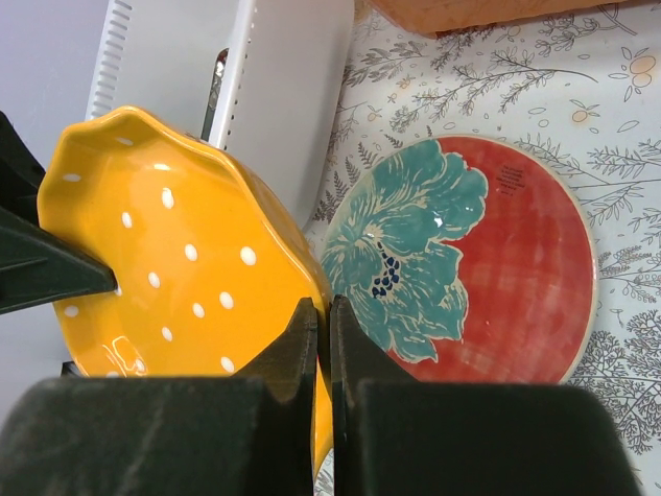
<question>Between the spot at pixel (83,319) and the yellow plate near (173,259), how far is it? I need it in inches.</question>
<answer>Roughly 3.6 inches.</answer>
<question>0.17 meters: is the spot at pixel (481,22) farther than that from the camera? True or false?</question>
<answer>true</answer>
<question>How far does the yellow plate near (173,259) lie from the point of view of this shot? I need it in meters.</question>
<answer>Maybe 0.198 meters.</answer>
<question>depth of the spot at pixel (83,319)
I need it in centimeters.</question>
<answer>It's roughly 24.2 centimeters from the lens.</answer>
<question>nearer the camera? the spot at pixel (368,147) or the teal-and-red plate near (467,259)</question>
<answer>The teal-and-red plate near (467,259) is nearer.</answer>
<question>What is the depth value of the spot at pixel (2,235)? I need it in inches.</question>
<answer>Somewhere near 8.1 inches.</answer>
